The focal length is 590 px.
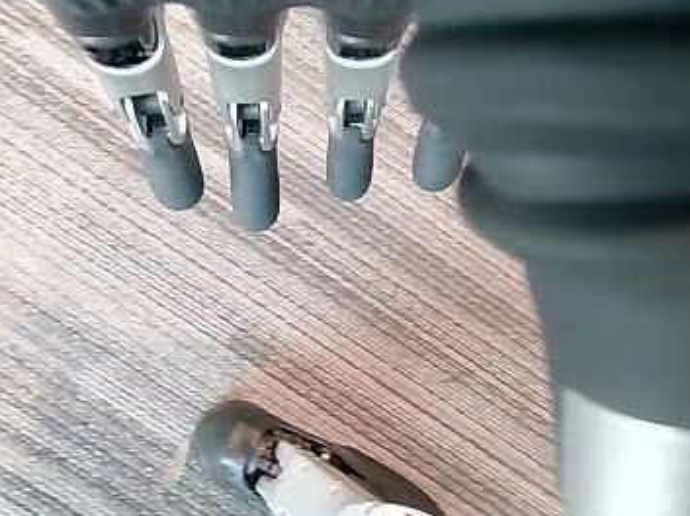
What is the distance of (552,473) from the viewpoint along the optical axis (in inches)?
19.36

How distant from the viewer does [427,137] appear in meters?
0.138

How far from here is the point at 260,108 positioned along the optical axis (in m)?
0.143

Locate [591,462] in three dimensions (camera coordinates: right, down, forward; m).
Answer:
(0.028, 0.023, 0.069)

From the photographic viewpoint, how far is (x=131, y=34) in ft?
0.354

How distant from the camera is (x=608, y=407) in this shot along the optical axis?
2.51 inches

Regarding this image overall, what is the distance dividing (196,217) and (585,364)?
1.473 feet

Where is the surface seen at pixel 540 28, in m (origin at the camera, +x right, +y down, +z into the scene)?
(0.015, -0.018, 0.050)

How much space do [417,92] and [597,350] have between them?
1.23 inches

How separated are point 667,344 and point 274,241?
0.446 meters

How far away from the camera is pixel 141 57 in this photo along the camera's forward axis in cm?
12.0

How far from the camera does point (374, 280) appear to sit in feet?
1.646

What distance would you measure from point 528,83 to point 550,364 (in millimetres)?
33

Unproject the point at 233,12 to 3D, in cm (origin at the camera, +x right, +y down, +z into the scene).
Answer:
(-1.8, -3.8, 9.3)

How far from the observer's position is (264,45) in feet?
0.400

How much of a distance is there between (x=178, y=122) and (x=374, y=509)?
18.3 centimetres

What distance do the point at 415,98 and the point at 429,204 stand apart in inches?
18.67

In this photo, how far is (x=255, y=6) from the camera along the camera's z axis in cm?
9.1
